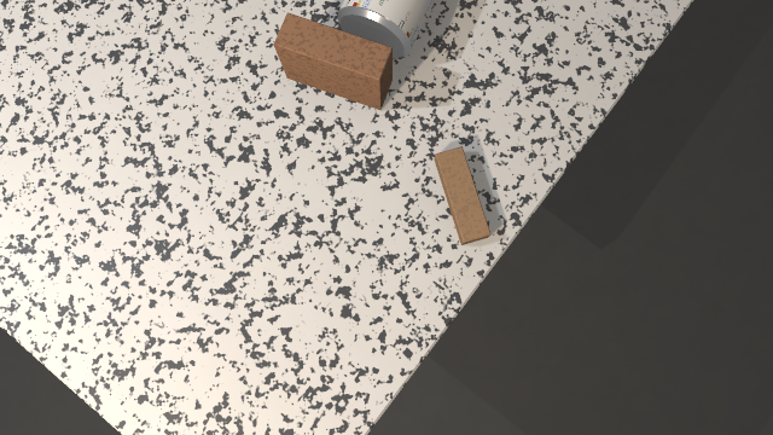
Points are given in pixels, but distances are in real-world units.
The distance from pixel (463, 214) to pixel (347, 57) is 15.2 centimeters.
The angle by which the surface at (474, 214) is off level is 0°.
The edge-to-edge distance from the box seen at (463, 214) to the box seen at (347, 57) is 6.2 centimeters.
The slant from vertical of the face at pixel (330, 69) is 1°.
